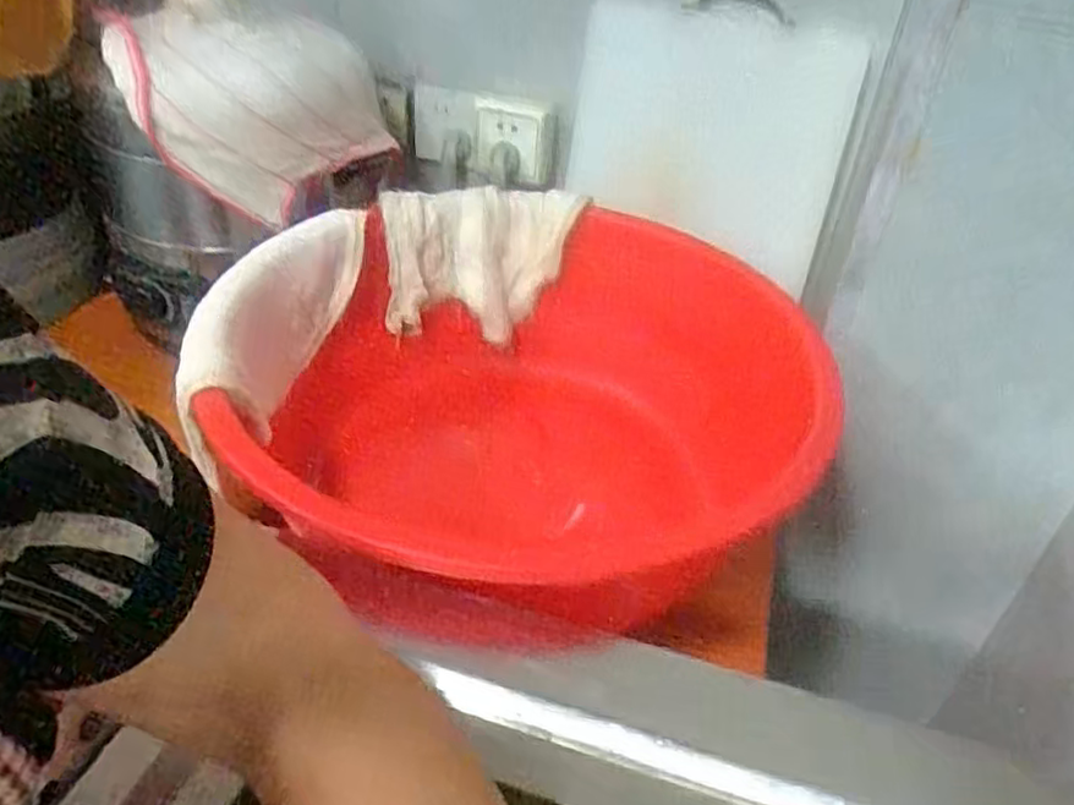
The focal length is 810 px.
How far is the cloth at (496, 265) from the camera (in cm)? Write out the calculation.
Opposite edges: (377, 202), (589, 202)
True size ~ 19.0 cm
Size in pixels = 589 - 377 = 212 px
Depth = focal length * true size / size in pixels = 810 * 19.0 / 212 = 72.6 cm
